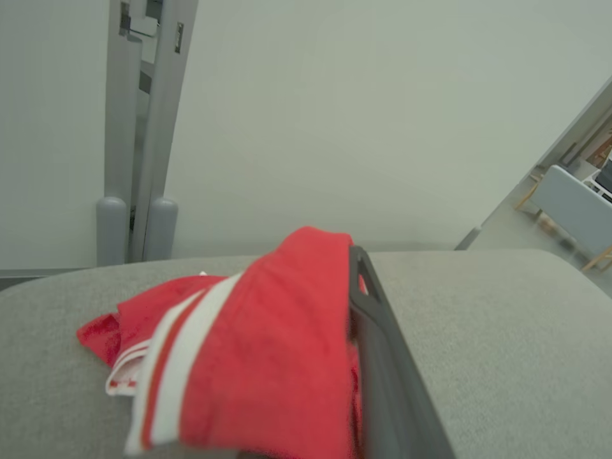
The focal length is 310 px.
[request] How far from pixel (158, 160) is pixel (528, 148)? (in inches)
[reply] 34.3 in
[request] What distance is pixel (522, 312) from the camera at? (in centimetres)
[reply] 41.1 cm
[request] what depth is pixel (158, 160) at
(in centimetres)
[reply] 49.3 cm
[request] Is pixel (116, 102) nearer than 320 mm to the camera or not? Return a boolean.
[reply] false
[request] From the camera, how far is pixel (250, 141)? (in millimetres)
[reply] 521 mm
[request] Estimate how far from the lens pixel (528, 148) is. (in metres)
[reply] 0.781 m
